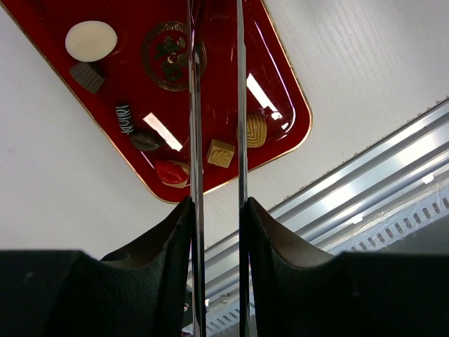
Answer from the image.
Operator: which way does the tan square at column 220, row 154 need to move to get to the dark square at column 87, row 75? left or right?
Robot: left
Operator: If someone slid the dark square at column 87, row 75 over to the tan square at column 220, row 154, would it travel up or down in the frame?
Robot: down
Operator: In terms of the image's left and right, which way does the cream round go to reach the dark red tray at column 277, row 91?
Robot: right
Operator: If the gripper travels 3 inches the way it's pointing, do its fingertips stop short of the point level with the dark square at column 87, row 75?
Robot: yep
